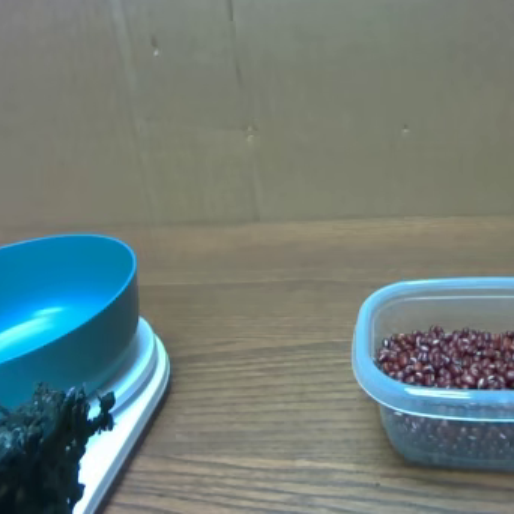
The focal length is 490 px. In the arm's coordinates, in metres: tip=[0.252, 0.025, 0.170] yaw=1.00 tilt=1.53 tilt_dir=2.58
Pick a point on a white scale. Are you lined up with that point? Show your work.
White scale: pixel (140, 387)
Spot straight below the gripper: below the image
Error right in the image ≈ -0.142 m
Error up in the image ≈ 0.182 m
Image right, in the arm's axes = (cos(yaw), sin(yaw)) = (cos(1.00), sin(1.00)) = (0.540, 0.841)
Image up, in the arm's axes = (-sin(yaw), cos(yaw)) = (-0.841, 0.540)
Move = error right × image right + error up × image up = -0.142 × (0.540, 0.841) + 0.182 × (-0.841, 0.540) = (-0.230, -0.021) m
Target = tip + move = (0.252, 0.025) + (-0.230, -0.021) = (0.022, 0.004) m
Distance to move = √((-0.230)² + (-0.021)²) = 0.231 m
Lined up (within 0.02 m)? 0.231 ≥ 0.02, so no
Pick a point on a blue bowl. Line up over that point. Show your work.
Blue bowl: pixel (12, 320)
Spot straight below the gripper: below the image
Error right in the image ≈ -0.261 m
Error up in the image ≈ 0.240 m
Image right, in the arm's axes = (cos(yaw), sin(yaw)) = (cos(1.00), sin(1.00)) = (0.540, 0.841)
Image up, in the arm's axes = (-sin(yaw), cos(yaw)) = (-0.841, 0.540)
Move = error right × image right + error up × image up = -0.261 × (0.540, 0.841) + 0.240 × (-0.841, 0.540) = (-0.343, -0.090) m
Target = tip + move = (0.252, 0.025) + (-0.343, -0.090) = (-0.091, -0.065) m
Distance to move = √((-0.343)² + (-0.090)²) = 0.355 m
Lined up already (within 0.02 m)? 0.355 ≥ 0.02, so no
